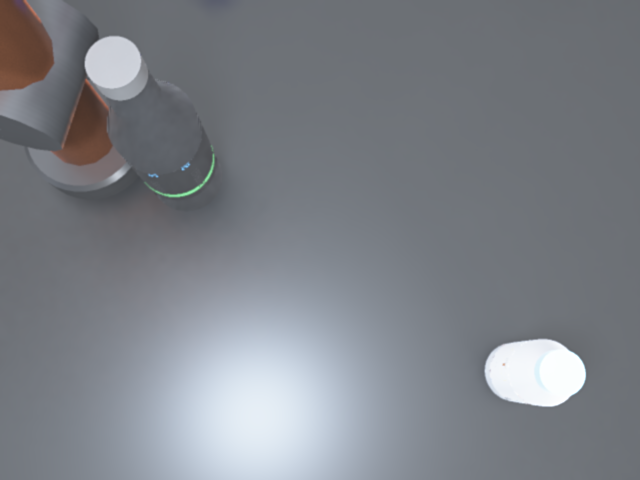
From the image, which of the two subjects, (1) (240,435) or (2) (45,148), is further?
(1) (240,435)

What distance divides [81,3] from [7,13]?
286 millimetres

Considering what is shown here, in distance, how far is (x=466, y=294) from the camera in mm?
588

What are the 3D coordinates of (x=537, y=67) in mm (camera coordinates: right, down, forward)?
(195, -155, 626)

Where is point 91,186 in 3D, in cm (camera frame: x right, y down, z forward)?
(-18.6, -4.3, 56.6)

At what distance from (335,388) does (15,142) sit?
30.6cm

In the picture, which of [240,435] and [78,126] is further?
[240,435]

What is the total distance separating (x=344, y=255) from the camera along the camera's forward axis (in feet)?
1.944

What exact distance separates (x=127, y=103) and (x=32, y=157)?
213 millimetres

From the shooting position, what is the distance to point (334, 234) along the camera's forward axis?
1.954 feet

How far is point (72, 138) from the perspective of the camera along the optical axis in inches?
20.09

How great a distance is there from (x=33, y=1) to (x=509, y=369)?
402 millimetres

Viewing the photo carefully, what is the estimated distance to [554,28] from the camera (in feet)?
2.076

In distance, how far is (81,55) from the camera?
0.451m

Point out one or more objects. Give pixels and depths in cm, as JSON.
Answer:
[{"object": "bottle", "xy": [154, 127], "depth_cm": 43.2}]

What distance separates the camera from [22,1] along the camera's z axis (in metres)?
0.387

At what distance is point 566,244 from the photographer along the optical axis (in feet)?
1.957

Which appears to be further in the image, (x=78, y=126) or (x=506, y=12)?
(x=506, y=12)
